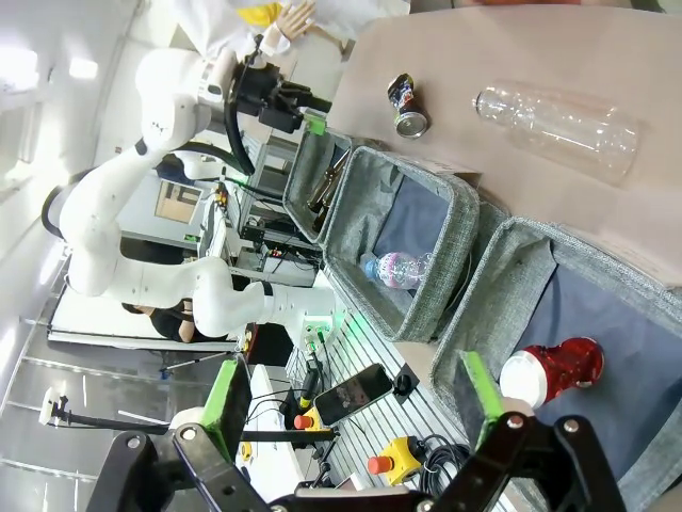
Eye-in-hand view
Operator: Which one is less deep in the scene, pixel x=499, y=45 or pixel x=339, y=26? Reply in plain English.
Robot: Pixel x=499, y=45 is nearer.
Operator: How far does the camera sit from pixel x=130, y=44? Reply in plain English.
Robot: Pixel x=130, y=44 sits about 405.8cm away.
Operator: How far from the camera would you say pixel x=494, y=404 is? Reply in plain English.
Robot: That's 10.6cm.
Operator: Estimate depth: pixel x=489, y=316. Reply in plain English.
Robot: I'd say 43.3cm.
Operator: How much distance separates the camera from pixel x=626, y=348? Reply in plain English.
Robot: It's roughly 29.2cm from the lens.
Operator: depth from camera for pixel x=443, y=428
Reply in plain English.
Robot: Roughly 67.1cm from the viewpoint.
